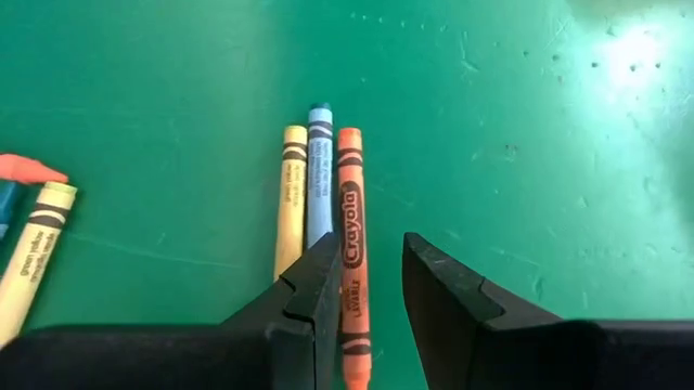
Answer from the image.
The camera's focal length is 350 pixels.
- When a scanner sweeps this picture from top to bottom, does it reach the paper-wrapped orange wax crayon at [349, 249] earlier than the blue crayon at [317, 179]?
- no
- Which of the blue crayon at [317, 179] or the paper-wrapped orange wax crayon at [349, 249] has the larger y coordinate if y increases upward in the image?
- the blue crayon
